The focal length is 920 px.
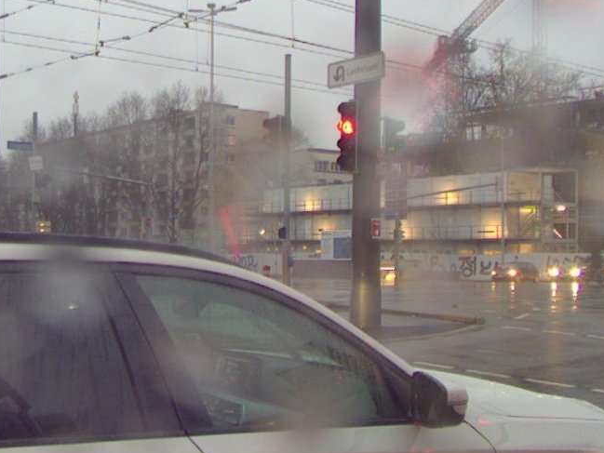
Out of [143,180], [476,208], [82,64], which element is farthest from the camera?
[476,208]

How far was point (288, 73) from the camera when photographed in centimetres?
1554

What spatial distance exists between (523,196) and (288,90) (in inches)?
2656

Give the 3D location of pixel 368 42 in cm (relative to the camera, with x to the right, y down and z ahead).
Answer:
(99, -278, 1507)

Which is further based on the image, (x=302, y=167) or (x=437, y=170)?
(x=437, y=170)

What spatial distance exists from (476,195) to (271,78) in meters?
68.0

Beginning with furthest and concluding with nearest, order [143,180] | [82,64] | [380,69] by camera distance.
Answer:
[143,180]
[82,64]
[380,69]

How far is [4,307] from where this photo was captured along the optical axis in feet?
7.15

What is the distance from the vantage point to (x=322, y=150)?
50.9ft

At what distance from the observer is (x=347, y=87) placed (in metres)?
15.4

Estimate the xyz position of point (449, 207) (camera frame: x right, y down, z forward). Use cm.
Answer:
(1223, -150, 8402)

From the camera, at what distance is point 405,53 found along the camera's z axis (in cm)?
1501

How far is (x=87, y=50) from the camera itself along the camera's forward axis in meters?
22.7

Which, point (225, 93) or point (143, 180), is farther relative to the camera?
point (143, 180)

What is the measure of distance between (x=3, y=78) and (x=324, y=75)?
33.7 feet

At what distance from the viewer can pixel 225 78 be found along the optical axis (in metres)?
15.5

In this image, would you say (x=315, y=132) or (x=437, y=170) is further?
(x=437, y=170)

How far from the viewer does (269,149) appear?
51.6ft

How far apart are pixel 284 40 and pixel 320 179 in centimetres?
228

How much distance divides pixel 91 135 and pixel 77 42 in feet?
7.48

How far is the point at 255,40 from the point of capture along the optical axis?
1521 centimetres

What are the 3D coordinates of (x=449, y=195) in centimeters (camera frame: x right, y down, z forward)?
(1218, -253, 8334)

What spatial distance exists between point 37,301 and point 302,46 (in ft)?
44.3
